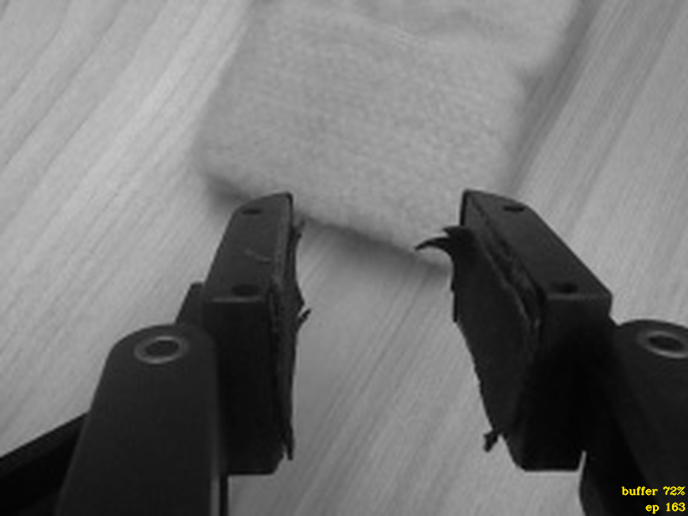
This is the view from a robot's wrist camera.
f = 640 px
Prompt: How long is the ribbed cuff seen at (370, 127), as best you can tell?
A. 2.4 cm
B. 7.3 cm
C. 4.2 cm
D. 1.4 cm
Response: B.

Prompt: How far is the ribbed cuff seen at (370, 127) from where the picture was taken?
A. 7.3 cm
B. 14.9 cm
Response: B.

